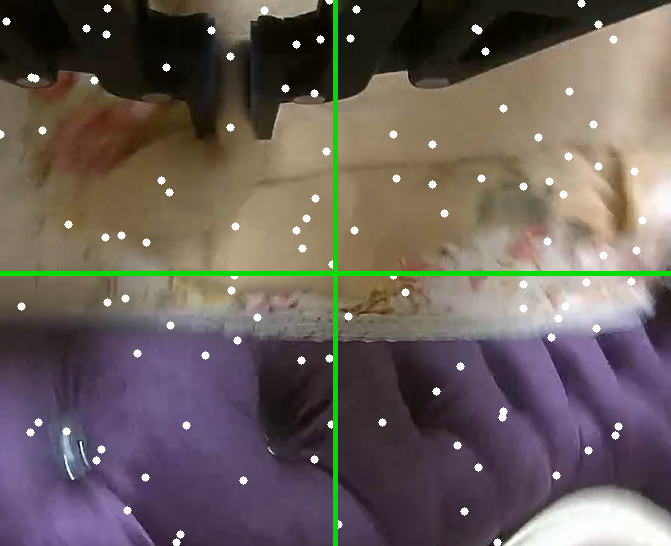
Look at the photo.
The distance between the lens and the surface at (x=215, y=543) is 19 centimeters.
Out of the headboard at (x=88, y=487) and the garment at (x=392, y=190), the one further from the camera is the garment.
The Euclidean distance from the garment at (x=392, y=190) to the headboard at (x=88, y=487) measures 15 centimeters.
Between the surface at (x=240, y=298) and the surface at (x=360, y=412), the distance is 9 centimeters.
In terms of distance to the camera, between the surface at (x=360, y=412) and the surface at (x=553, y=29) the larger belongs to the surface at (x=360, y=412).
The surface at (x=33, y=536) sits 15 centimeters from the camera.
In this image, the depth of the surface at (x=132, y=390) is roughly 20 centimeters.
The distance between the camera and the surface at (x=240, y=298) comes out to 22 centimeters.
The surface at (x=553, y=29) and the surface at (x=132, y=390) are 18 centimeters apart.
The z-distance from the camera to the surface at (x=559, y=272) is 35 centimeters.
